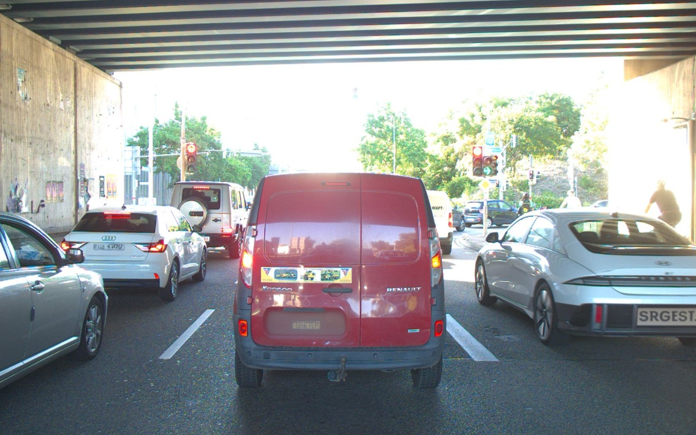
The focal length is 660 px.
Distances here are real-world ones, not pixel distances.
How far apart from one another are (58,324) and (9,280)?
917 millimetres

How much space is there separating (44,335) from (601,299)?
4999 millimetres

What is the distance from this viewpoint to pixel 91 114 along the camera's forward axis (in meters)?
17.3

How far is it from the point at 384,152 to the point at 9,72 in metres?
62.7

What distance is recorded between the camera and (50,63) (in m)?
14.7

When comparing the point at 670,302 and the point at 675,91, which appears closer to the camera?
the point at 670,302

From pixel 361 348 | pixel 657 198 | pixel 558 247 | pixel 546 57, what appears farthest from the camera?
pixel 546 57

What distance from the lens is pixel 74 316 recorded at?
5804 mm

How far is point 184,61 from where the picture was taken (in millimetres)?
18207

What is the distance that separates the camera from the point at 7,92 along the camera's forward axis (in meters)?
12.7

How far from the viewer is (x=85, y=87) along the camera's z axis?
16869mm

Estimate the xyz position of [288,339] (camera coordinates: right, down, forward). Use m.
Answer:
(-0.45, 0.89, 5.01)

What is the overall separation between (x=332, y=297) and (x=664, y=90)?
48.5ft

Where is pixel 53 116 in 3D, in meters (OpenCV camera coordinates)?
(-6.71, -2.18, 14.85)

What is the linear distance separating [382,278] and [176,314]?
15.9 feet

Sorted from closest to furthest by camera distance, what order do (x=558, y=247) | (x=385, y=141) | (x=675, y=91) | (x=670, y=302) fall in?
(x=670, y=302), (x=558, y=247), (x=675, y=91), (x=385, y=141)

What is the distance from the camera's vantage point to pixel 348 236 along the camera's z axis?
505cm

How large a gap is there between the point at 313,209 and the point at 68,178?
12487 millimetres

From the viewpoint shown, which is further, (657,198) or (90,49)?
(90,49)

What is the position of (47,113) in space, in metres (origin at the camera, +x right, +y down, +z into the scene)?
(-6.71, -2.20, 14.56)

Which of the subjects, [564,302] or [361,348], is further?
[564,302]

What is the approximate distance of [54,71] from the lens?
14.9m

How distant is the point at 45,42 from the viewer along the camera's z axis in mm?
14425
